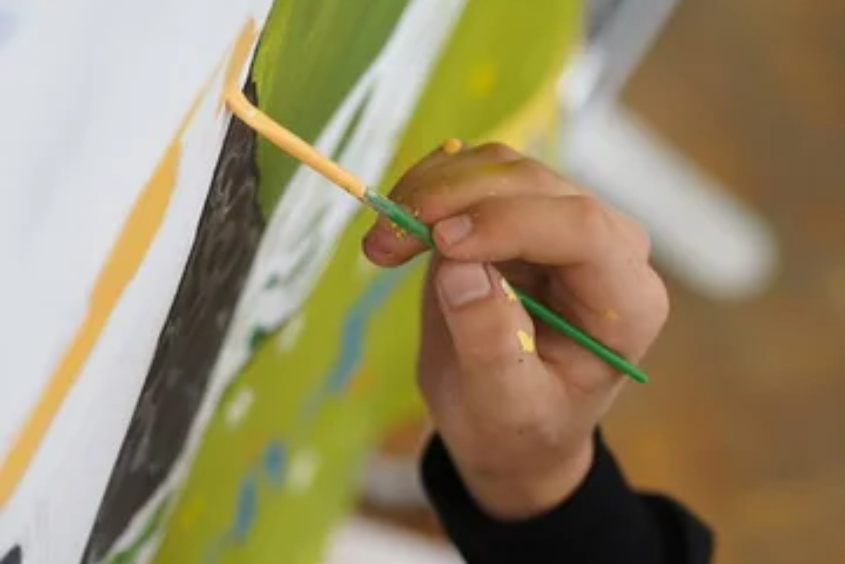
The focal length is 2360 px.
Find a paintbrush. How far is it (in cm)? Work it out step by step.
Position in the image: (404, 215)
Opposite edges: (226, 92), (644, 379)
Span in the image = √((644 − 226)² + (379 − 92)²) = 507 px
Actual span ≈ 15.4 cm
Distance = focal length × actual span ÷ span in the image = 2360 × 15.4 ÷ 507 = 71.7 cm
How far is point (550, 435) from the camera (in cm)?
91.7
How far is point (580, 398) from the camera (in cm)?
91.2
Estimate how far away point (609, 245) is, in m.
0.863
